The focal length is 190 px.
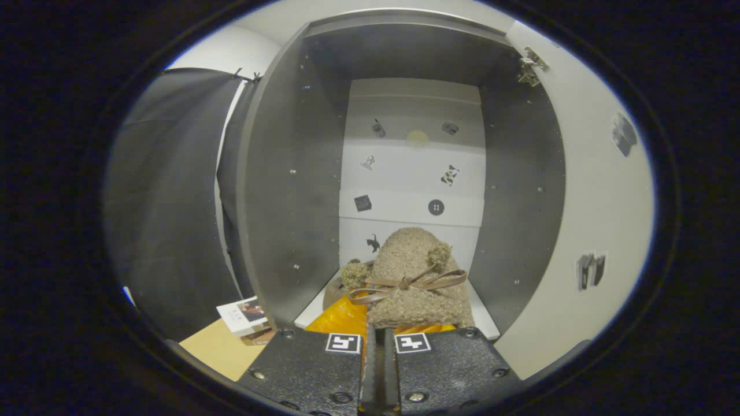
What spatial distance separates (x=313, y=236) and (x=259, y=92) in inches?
10.73

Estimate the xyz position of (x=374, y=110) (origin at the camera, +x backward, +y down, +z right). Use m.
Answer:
(-0.403, -0.284, -0.001)

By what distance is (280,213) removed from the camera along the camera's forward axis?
8.48 inches

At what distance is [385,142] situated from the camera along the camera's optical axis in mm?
410

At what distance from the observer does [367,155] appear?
41.8cm

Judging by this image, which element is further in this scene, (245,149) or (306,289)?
(306,289)

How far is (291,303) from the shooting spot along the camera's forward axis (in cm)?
23.2

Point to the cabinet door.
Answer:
(589, 191)

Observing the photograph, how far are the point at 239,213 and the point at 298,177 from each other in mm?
117

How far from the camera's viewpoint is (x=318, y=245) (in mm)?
336

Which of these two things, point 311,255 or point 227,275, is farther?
point 227,275

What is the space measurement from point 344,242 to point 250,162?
34.3cm

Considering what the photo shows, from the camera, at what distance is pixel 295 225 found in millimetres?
255

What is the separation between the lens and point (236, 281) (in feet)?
2.433

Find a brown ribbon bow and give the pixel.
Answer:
[407, 284]

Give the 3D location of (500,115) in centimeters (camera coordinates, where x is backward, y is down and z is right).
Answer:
(-27.4, -23.1, 26.7)

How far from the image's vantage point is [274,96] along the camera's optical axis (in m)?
0.154

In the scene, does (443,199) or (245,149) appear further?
(443,199)

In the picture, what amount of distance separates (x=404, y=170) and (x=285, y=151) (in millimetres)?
273

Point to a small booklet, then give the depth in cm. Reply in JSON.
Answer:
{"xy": [243, 315], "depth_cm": 36.8}

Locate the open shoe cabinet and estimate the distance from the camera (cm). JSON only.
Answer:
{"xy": [289, 191], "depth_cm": 23.5}
